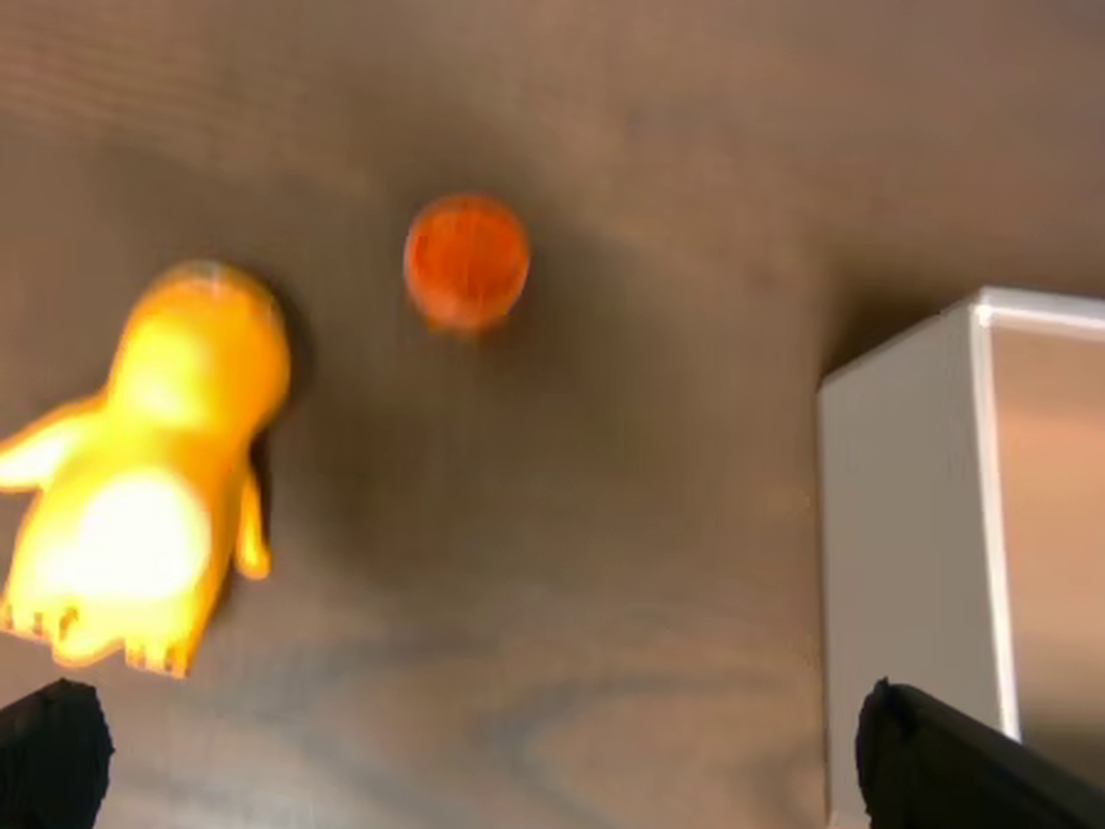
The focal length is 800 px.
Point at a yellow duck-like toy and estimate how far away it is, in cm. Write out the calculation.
Position in the image: (131, 463)
Endpoints: (109, 652), (147, 290)
Apparent size = √((147 − 109)² + (652 − 290)²) = 364 px
True size ≈ 12.2 cm
Depth = focal length × true size / apparent size = 800 × 12.2 / 364 = 26.8 cm
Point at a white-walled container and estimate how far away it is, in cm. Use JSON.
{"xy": [1039, 429], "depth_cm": 36.9}
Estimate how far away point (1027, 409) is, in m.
0.37
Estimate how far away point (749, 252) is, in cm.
37.6
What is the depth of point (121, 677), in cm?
29.8
